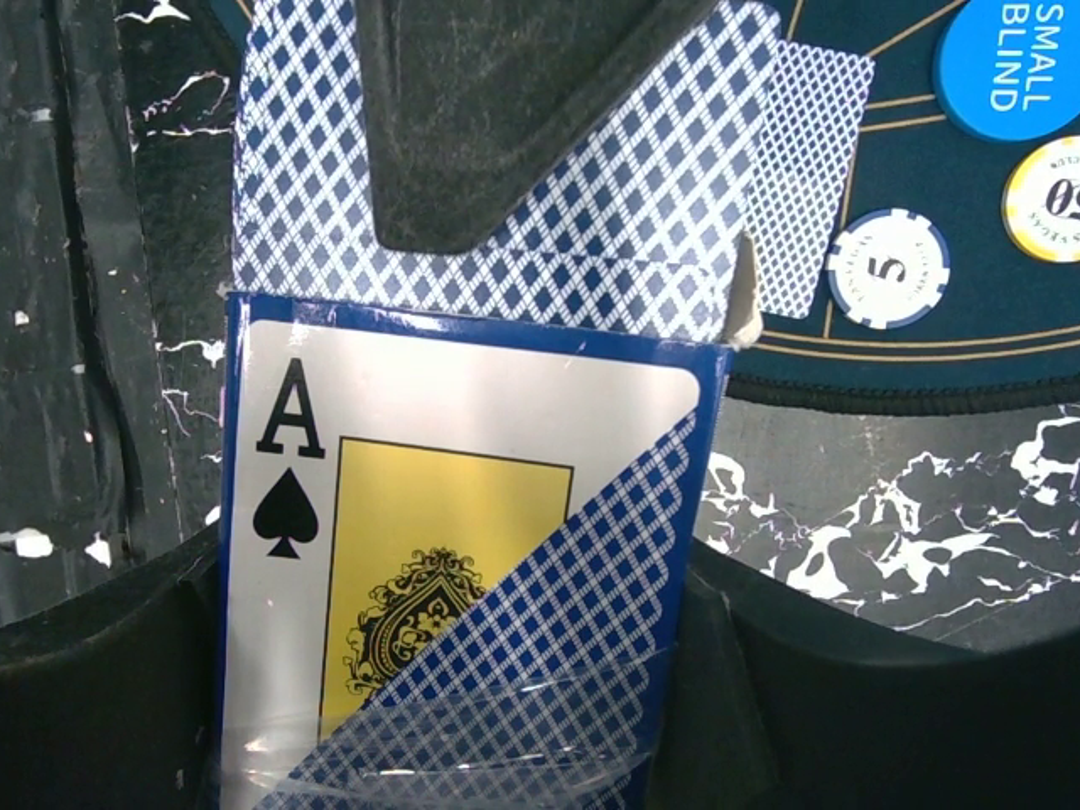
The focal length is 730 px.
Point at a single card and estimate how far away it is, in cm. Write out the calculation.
Position in the image: (815, 169)
Opposite edges: (766, 313), (827, 50)
Size in pixels = √((827 - 766)² + (313 - 50)²) = 270 px
Real size ≈ 8.8 cm
Distance from the camera = focal length · real size / size in pixels = 730 · 8.8 / 270 = 23.8 cm
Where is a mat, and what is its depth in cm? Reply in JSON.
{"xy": [917, 329], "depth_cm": 24.9}
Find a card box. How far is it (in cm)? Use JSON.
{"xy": [444, 490], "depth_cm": 9.5}
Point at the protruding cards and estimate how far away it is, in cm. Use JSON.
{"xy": [292, 169], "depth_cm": 9.2}
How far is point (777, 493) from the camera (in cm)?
26.4
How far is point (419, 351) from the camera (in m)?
0.092
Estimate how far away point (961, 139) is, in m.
0.239
